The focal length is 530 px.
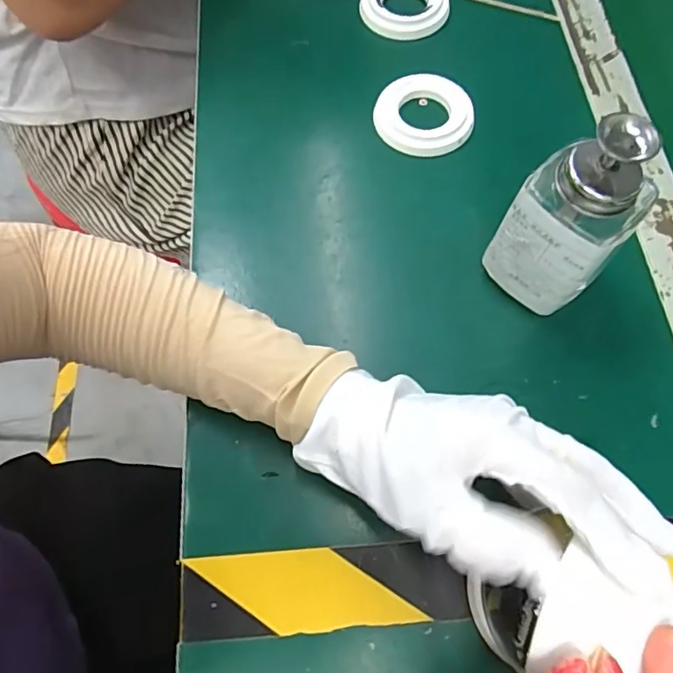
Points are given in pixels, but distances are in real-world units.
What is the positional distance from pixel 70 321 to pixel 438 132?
0.278m

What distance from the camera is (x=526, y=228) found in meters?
0.287

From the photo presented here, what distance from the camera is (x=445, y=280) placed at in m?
0.348

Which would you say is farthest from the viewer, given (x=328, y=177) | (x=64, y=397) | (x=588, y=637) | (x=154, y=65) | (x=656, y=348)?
(x=64, y=397)

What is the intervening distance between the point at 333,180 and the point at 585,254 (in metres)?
0.183

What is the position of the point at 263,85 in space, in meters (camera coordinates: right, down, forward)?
(-0.059, -0.202, 0.425)

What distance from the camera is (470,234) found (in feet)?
1.182

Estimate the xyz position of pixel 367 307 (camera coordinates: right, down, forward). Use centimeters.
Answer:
(2.0, -1.9, 34.3)

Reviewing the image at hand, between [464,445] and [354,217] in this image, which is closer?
[464,445]

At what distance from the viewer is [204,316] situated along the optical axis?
282 millimetres

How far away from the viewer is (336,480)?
0.255 meters

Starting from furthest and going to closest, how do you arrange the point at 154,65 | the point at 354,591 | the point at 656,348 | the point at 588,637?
1. the point at 154,65
2. the point at 656,348
3. the point at 354,591
4. the point at 588,637

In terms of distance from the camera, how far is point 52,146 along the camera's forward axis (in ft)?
1.889

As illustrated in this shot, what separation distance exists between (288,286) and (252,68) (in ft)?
0.688

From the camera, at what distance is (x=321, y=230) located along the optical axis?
0.362 metres

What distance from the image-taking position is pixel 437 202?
1.221 ft

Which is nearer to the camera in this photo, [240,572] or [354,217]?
[240,572]

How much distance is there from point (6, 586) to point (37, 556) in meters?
0.033

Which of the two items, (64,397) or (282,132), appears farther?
(64,397)

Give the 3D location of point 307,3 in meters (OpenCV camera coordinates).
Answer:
(-0.027, -0.302, 0.474)

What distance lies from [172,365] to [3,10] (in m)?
0.389

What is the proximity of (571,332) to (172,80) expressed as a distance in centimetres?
48.1

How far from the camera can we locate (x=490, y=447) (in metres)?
0.220
